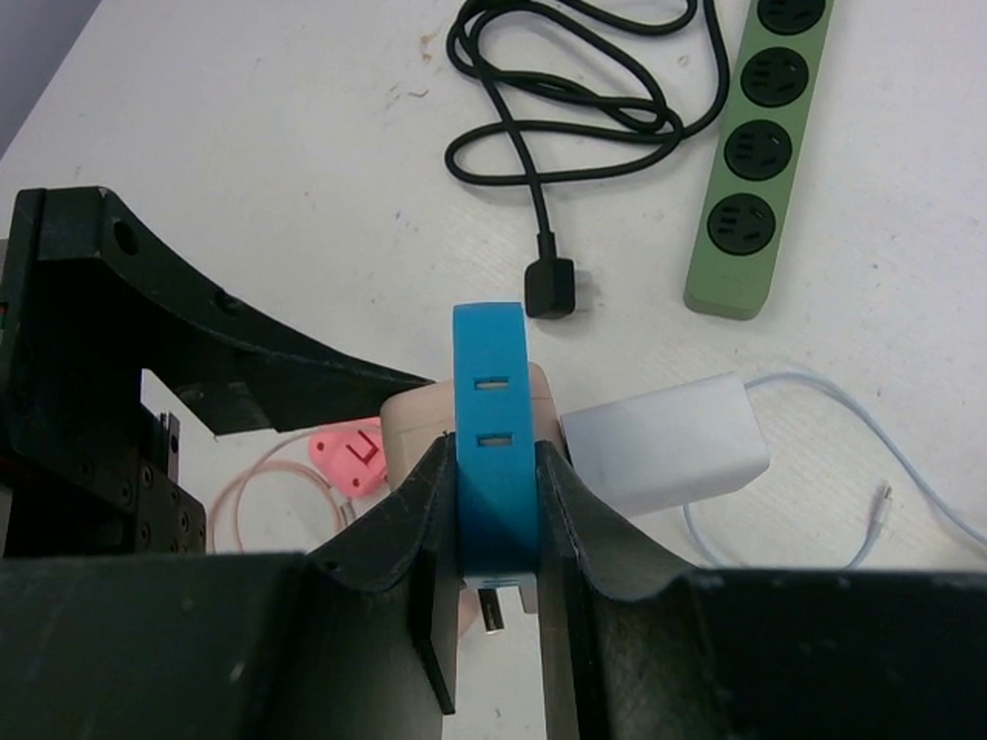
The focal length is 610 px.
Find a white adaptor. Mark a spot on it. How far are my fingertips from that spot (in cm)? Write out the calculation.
Where the fingertips would meet: at (500, 452), depth ≈ 14.9 cm
White adaptor: at (680, 446), depth ≈ 17.0 cm
Ahead = object depth - fingertip depth = 17.0 - 14.9 = 2.1 cm
Right of the fingertips ≈ 5.1 cm
Down from the fingertips ≈ 0.1 cm
Straight-line distance = √(ahead² + right² + down²) = √(2.1² + 5.1² + 0.1²) = 5.5 cm
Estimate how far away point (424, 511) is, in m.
0.10
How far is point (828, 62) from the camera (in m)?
0.37
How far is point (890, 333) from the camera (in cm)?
34.5
